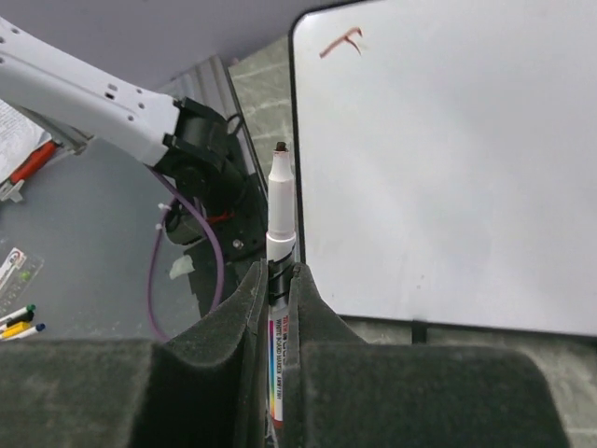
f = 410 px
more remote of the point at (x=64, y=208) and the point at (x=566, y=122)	point at (x=64, y=208)
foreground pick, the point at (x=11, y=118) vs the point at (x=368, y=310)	point at (x=368, y=310)
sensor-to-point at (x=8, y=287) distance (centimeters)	62.7
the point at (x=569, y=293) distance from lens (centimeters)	32.8
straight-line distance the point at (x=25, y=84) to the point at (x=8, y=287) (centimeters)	41.5
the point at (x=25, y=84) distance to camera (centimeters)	34.9
